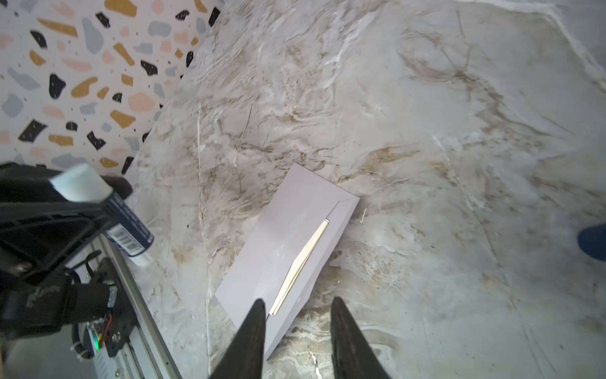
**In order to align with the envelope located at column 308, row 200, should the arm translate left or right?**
right

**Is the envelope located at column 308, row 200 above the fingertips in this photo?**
yes

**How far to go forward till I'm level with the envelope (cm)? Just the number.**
19.2

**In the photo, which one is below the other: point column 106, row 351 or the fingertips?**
point column 106, row 351

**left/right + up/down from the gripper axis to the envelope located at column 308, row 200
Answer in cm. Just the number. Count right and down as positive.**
(1.7, 5.9)

